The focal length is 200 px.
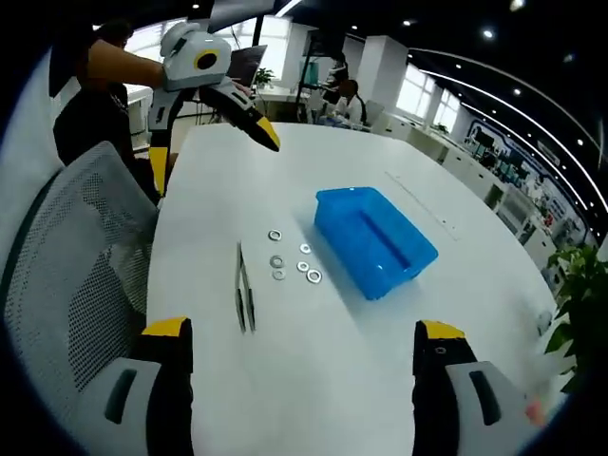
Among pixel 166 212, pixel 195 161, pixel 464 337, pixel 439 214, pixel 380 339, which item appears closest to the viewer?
pixel 464 337

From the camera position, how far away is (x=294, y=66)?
294.0cm

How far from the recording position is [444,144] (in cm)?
217.4

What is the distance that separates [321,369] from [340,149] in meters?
0.622

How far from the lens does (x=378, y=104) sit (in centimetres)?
203.7

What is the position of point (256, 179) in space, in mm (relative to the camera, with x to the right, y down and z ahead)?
(-99, -108, 389)

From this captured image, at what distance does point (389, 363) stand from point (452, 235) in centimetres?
36.4

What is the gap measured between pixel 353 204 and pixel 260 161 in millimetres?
253

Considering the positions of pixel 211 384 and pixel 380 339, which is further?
pixel 380 339

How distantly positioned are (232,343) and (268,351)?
36 mm

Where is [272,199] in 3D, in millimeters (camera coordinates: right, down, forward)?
(-59, -59, 346)

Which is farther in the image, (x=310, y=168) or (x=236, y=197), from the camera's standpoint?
(x=310, y=168)

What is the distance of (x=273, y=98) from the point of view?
6.087 feet

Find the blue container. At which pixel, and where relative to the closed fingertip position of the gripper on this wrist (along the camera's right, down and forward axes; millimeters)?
[375, 239], offset (109, -50, 188)

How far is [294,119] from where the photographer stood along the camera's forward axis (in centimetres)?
212.1

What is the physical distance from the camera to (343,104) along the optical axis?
204.3cm

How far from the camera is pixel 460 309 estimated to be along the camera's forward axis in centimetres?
23.7

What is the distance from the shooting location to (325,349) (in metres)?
0.180
